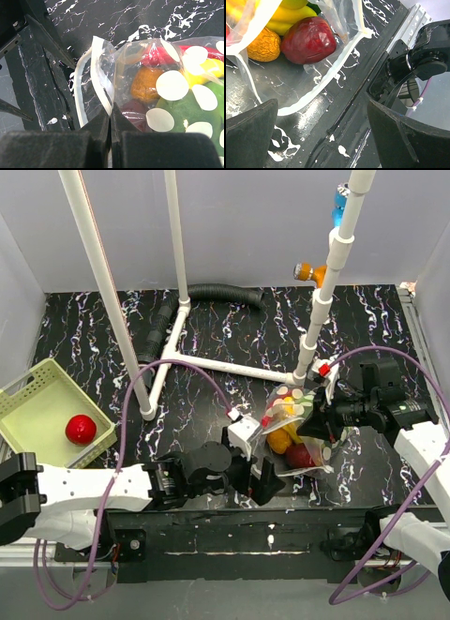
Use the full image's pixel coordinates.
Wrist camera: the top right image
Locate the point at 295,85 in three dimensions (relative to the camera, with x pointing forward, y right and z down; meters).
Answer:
(0.262, -0.075, 0.001)

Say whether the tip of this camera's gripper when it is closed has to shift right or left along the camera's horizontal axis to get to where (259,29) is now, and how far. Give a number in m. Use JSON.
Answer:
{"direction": "left", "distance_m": 0.044}

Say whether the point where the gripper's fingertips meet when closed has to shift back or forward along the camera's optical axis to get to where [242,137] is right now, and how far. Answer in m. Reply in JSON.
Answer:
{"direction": "back", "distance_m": 0.067}

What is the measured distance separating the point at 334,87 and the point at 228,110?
0.181 m

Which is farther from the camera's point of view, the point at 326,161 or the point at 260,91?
the point at 326,161

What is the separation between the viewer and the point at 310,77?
27.9 cm

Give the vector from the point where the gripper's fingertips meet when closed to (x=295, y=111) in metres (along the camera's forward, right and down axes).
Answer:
(0.032, -0.036, 0.014)

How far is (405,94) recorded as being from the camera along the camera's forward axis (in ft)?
1.289

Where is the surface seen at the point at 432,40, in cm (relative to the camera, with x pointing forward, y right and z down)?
(27.0, 15.9, -7.3)

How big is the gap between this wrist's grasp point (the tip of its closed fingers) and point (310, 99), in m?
0.048

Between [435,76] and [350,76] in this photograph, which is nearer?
[350,76]

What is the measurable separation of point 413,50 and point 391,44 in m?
0.133

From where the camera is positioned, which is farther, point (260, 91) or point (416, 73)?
point (416, 73)

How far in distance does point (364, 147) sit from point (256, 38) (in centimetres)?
26.7

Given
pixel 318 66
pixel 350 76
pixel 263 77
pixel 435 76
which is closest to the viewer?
pixel 263 77

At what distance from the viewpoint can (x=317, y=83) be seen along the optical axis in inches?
11.10

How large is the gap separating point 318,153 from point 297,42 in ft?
0.604

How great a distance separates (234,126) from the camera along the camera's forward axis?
7.6 cm

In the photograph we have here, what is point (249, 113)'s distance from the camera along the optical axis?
0.098 metres

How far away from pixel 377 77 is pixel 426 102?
0.573 feet

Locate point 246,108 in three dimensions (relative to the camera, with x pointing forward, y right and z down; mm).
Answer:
(215, -138, 37)

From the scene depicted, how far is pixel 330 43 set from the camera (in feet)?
0.700

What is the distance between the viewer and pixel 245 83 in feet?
0.728

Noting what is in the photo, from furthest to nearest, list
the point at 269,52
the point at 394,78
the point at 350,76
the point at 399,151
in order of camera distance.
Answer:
the point at 394,78 > the point at 350,76 > the point at 269,52 > the point at 399,151

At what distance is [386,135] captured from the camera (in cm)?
10.9

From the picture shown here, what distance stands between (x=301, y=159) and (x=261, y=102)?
0.113 meters

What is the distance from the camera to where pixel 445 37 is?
0.865 ft
